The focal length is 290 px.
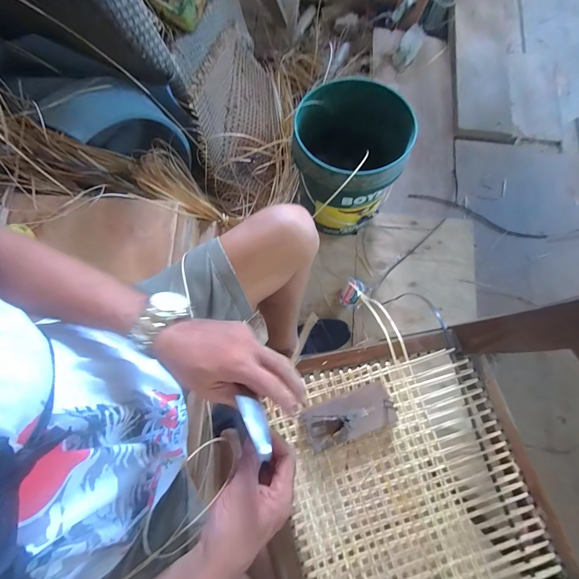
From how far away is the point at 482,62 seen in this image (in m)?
1.10

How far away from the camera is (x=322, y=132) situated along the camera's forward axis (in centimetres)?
79.8

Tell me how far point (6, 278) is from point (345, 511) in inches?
19.19

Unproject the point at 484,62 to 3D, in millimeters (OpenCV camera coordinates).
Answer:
(745, -864, 1094)

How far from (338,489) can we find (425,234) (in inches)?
31.80

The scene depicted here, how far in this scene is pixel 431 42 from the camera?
1.12 metres

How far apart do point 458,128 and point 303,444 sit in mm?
1169

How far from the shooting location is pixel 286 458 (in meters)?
0.32

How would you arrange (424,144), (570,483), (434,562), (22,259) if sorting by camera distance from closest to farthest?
(22,259), (434,562), (570,483), (424,144)

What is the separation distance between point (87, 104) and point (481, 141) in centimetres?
120.3

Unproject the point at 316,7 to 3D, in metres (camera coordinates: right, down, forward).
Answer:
(0.117, -1.215, 1.237)

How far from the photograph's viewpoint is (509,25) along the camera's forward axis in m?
1.12

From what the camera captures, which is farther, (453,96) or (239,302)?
(453,96)

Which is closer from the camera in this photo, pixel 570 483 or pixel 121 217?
pixel 121 217

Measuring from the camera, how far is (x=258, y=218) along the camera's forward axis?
1.458ft

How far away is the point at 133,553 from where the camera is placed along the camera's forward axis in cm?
40.1

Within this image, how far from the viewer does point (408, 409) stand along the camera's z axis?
43.5cm

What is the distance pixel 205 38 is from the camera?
724 millimetres

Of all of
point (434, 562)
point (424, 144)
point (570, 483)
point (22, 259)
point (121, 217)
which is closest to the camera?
point (22, 259)

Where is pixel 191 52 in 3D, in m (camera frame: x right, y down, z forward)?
(-0.232, -0.563, 0.682)

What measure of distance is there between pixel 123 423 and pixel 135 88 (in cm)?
68.8

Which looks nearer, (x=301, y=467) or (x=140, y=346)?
(x=140, y=346)

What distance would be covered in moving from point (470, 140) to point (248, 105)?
2.599ft
